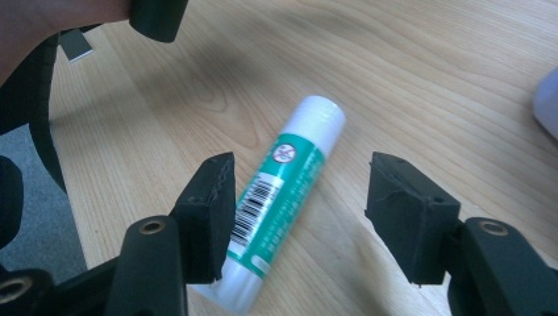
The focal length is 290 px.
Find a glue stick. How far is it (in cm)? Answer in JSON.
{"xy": [270, 203], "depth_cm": 11.2}
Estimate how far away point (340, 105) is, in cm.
16.2
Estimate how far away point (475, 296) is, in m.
0.060
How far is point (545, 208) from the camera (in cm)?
11.5
